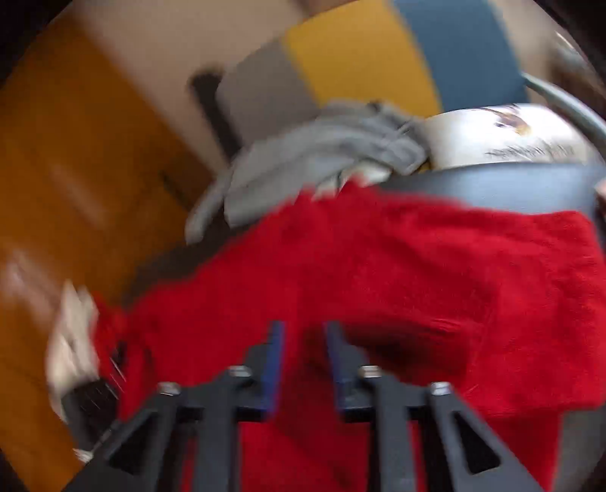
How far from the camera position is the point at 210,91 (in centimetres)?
75.6

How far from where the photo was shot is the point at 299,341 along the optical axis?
0.193m

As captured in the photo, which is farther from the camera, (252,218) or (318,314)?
(252,218)

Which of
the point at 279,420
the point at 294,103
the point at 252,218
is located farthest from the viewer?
the point at 294,103

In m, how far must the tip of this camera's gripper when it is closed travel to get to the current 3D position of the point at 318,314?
0.070

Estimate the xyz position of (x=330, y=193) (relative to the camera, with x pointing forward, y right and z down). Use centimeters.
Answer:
(28.9, 3.6, -9.3)

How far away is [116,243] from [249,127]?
0.760 metres

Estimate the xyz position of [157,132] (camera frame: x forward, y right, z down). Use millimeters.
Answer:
(962, -809, -750)

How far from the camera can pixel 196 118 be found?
100.8 cm

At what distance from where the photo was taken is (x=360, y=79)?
52.7 centimetres

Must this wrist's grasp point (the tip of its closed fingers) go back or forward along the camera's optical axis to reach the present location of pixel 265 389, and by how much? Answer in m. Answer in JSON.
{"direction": "back", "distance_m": 0.054}

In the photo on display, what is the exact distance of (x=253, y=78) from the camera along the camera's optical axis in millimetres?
638

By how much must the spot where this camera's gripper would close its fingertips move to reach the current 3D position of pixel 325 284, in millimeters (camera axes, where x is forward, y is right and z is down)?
(86, 20, -20)

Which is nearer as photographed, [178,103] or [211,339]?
[211,339]

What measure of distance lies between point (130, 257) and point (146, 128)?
0.718 metres

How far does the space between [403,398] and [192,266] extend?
0.464 meters

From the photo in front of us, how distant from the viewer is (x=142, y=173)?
0.903 meters

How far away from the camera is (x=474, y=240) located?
15.5 centimetres

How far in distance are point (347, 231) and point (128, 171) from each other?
115.6cm

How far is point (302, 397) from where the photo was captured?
16.5 cm

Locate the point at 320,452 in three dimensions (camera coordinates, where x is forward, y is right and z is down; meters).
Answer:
(0.129, 0.013, 0.134)

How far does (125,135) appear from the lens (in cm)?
79.3

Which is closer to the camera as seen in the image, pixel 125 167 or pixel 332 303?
pixel 332 303

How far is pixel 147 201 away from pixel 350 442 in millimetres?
1209

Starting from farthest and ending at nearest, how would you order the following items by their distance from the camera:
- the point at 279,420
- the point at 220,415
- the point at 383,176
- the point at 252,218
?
the point at 383,176
the point at 252,218
the point at 279,420
the point at 220,415

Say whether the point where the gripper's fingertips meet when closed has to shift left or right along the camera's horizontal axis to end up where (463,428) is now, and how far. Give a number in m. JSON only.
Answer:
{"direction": "right", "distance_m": 0.053}

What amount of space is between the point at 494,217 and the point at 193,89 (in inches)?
46.54
